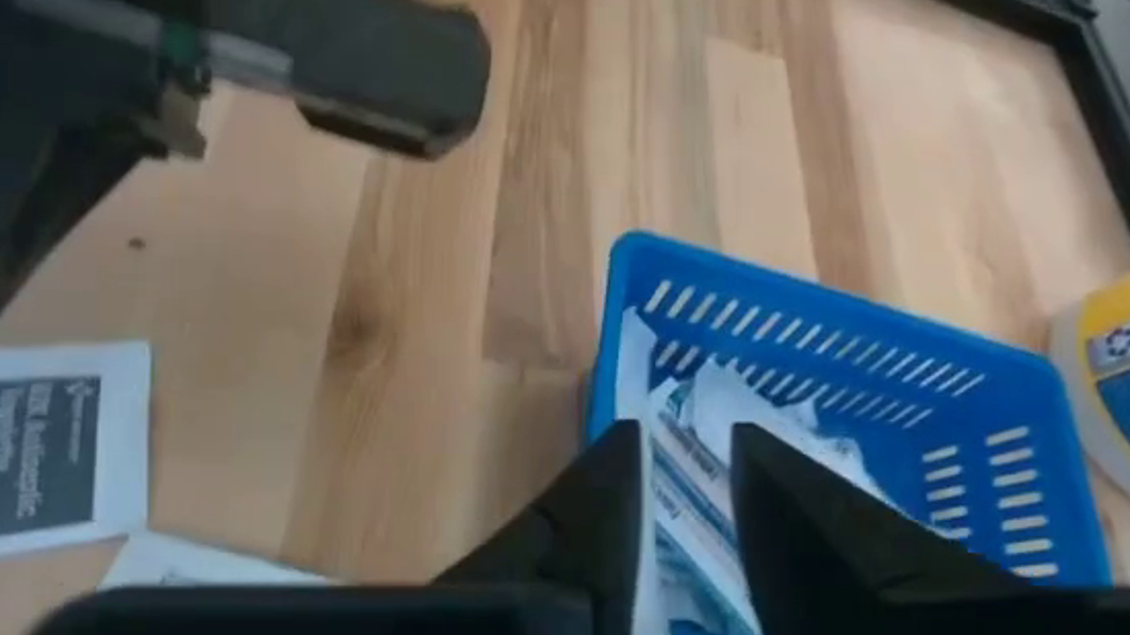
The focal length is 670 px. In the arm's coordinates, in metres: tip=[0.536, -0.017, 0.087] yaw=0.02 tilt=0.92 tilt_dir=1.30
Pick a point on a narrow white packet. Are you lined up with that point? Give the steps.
Narrow white packet: at (54, 395)
Spot straight below the gripper: (542, 555)
Gap right in the picture ≈ -0.123 m
Gap up in the picture ≈ 0.028 m
Picture right, in the arm's axes = (cos(yaw), sin(yaw)) = (cos(0.02), sin(0.02)) = (1.000, 0.020)
Picture up, in the arm's axes = (-sin(yaw), cos(yaw)) = (-0.020, 1.000)
Move = gap right × picture right + gap up × picture up = -0.123 × (1.000, 0.020) + 0.028 × (-0.020, 1.000) = (-0.124, 0.026) m
Target = tip + move = (0.536, -0.017) + (-0.124, 0.026) = (0.412, 0.009) m
Distance to move = √((-0.124)² + 0.026²) = 0.127 m
Lined up (within 0.02 m)? 0.127 ≥ 0.02, so no
